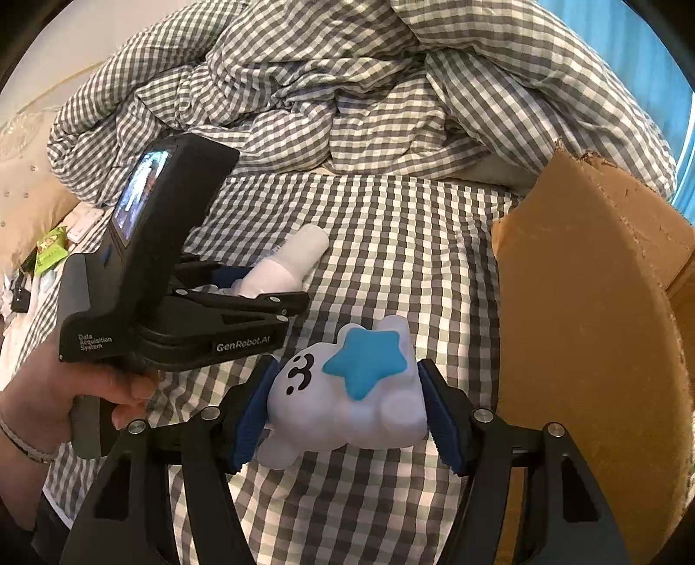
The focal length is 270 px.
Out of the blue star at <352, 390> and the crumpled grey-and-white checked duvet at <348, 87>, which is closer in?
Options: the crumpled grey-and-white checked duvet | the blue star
the blue star
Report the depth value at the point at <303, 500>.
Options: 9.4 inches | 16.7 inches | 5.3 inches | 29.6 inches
5.3 inches
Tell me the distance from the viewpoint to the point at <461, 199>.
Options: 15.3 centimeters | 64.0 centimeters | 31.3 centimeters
31.3 centimeters
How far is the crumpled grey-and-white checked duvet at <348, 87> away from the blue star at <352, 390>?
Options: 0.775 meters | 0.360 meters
0.360 meters
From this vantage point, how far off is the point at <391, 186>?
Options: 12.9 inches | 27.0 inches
12.9 inches
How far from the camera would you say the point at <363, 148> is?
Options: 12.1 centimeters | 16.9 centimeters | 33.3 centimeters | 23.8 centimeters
33.3 centimeters
